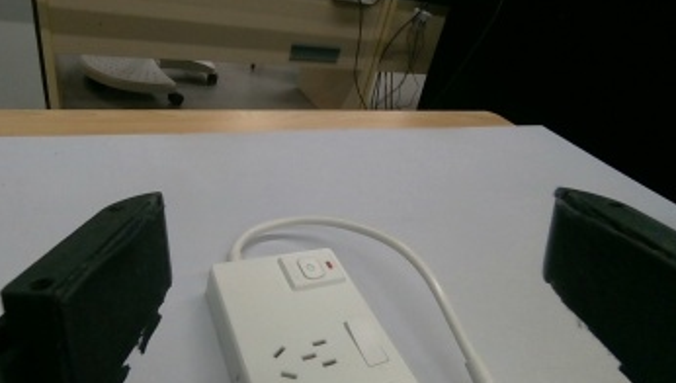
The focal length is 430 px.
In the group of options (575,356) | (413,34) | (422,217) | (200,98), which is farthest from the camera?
(200,98)

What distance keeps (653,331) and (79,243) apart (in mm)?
96

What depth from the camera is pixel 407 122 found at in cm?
64.8

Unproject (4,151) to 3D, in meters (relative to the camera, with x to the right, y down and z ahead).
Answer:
(-0.278, -0.033, 0.335)

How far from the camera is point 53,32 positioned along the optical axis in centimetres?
118.5

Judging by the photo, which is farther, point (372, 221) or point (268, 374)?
point (372, 221)

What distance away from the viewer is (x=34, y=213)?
286mm

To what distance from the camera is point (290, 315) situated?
241 millimetres

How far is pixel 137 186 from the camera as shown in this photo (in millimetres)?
340

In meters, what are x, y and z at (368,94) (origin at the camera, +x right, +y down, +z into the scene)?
(0.129, -0.423, 1.859)

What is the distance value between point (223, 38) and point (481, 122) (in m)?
1.042

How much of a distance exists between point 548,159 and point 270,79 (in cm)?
195.0

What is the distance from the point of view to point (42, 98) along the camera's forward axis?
124.2cm

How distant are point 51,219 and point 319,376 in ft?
0.713

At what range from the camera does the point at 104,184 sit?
0.331 meters

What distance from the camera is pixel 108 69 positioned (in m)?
1.695

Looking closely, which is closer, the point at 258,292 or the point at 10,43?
the point at 258,292

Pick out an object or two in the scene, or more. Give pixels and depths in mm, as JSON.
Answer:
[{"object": "strip", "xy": [319, 339], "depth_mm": 233}]
